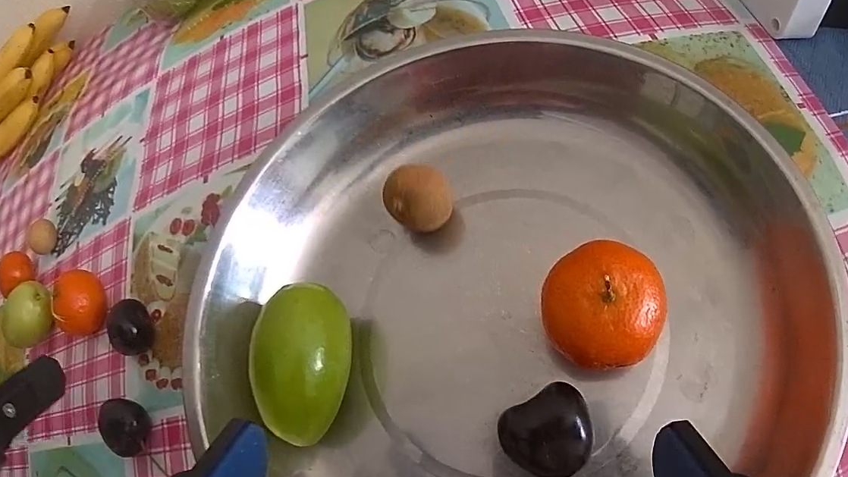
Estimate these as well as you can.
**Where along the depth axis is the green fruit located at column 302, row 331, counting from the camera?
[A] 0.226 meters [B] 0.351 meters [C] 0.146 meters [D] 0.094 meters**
[C] 0.146 meters

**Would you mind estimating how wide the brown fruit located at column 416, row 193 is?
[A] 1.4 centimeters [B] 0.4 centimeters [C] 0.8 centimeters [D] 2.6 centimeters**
[D] 2.6 centimeters

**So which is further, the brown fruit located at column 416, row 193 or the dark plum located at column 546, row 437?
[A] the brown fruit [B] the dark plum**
[A] the brown fruit

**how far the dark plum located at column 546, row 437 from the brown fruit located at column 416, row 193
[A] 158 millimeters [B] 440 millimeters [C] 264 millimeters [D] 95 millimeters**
[D] 95 millimeters

